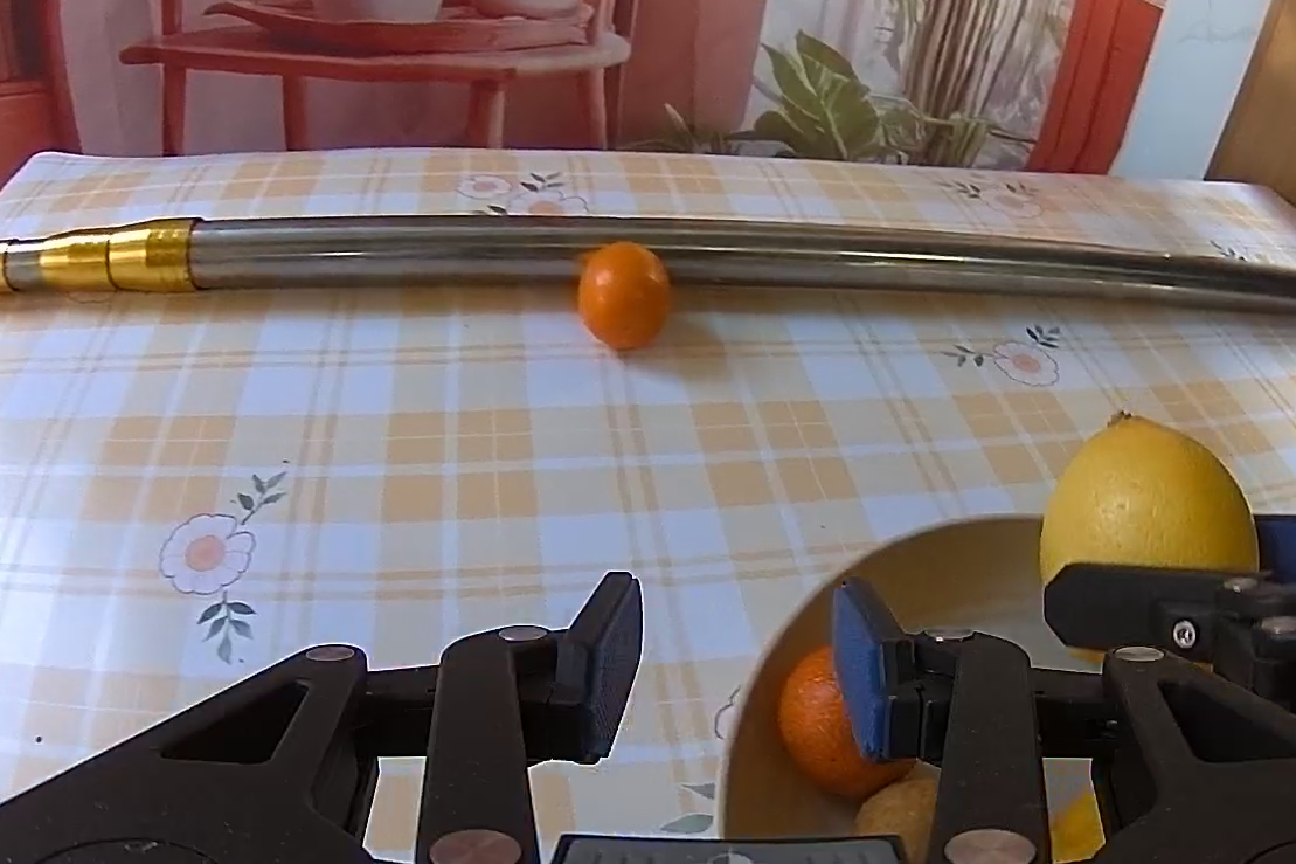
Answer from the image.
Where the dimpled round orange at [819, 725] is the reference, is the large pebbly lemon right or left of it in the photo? right
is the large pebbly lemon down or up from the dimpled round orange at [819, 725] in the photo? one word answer up
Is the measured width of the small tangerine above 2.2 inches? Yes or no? no
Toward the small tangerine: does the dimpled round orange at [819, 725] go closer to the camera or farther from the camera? farther
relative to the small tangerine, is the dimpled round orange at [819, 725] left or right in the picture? right
